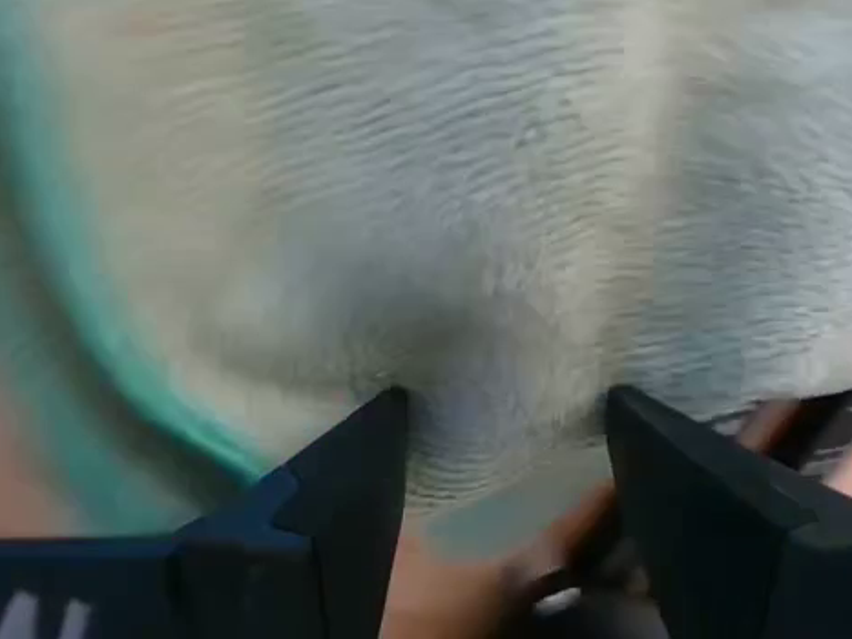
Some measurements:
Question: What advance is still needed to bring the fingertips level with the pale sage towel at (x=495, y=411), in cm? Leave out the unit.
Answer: 0.8

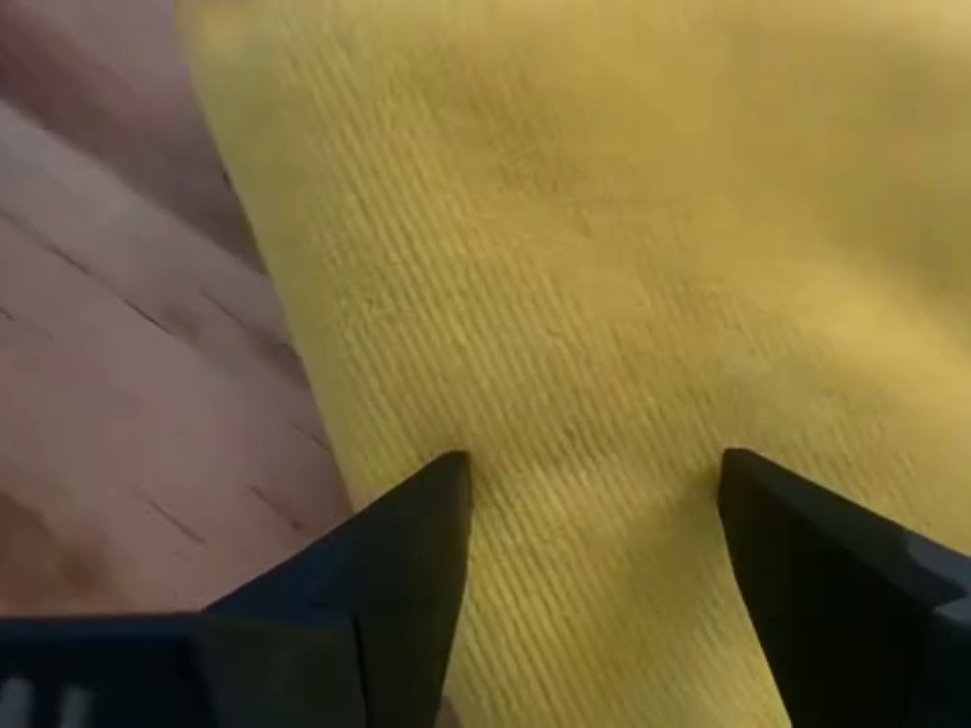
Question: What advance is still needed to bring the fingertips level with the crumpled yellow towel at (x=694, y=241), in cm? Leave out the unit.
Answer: 2.4

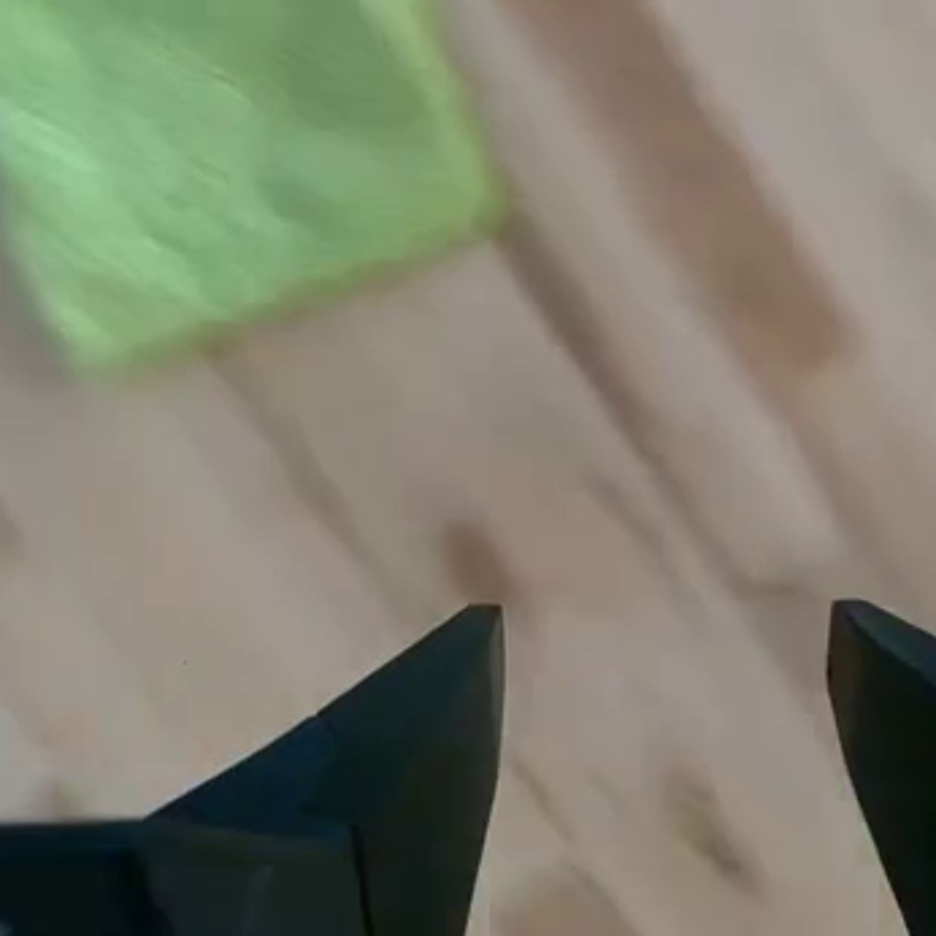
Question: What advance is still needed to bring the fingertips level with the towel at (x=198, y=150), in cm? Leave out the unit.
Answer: 20.9

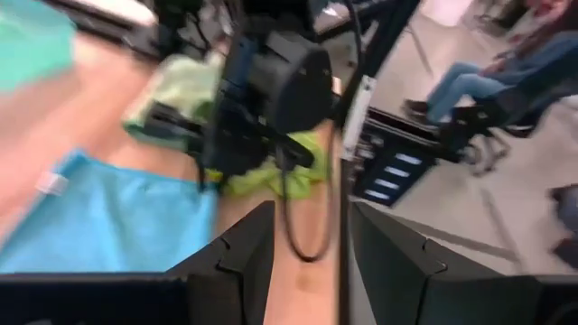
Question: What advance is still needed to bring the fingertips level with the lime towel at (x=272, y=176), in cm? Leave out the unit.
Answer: 30.4

